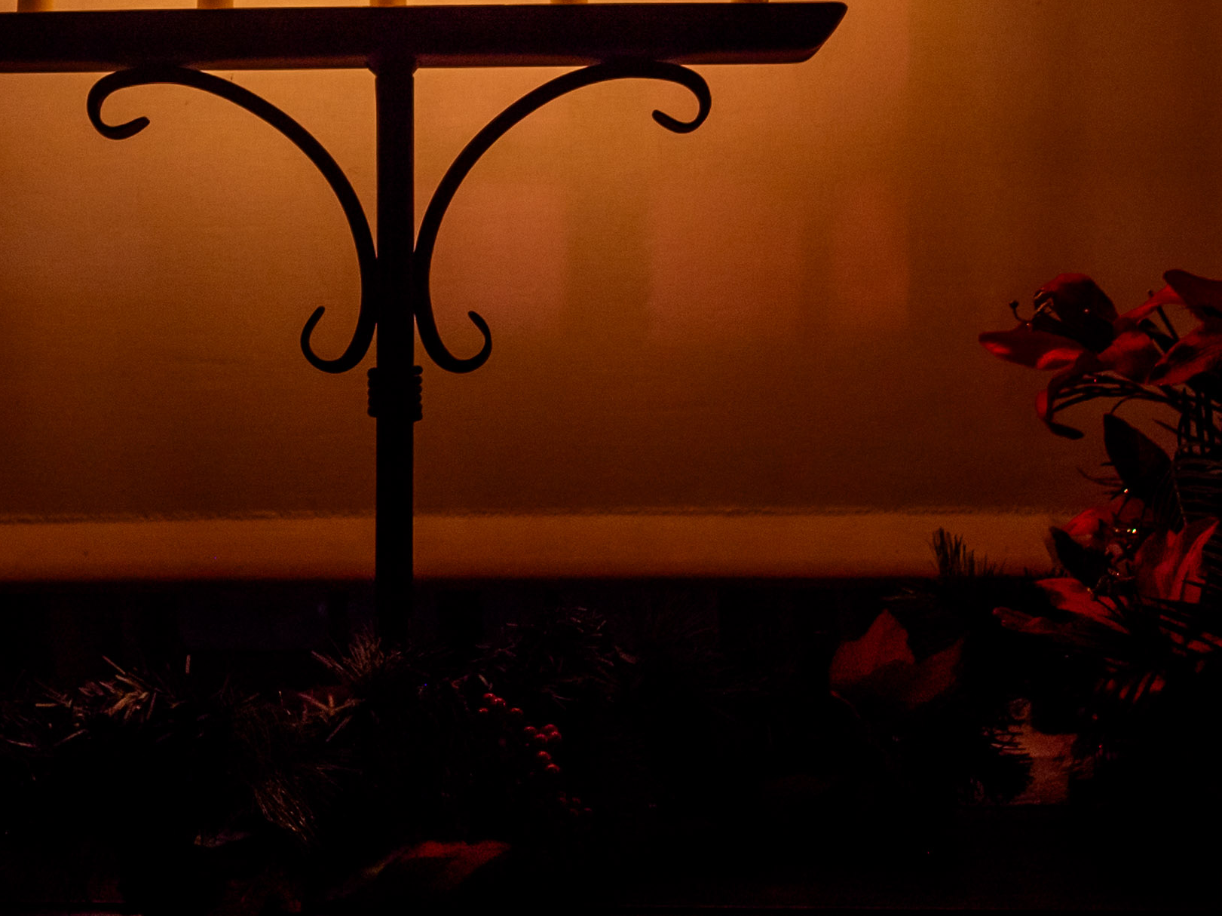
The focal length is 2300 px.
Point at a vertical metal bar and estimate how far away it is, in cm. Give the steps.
Position in the image: (396, 354)
Edges: (396, 58), (396, 636)
Size in pixels = 636 - 58 = 578 px
Actual size ≈ 36.6 cm
Distance from the camera = focal length · actual size / size in pixels = 2300 · 36.6 / 578 = 145.6 cm
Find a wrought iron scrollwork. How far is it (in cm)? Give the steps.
Position in the image: (429, 213)
Edges: (96, 127), (704, 119)
Size in pixels = √((704 - 96)² + (127 - 119)²) = 608 px
Actual size ≈ 38.6 cm
Distance from the camera = focal length · actual size / size in pixels = 2300 · 38.6 / 608 = 146.0 cm
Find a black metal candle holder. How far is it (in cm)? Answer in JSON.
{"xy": [396, 76], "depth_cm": 146.3}
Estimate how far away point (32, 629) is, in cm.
166.4
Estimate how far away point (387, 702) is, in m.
1.28
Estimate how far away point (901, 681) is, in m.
1.33
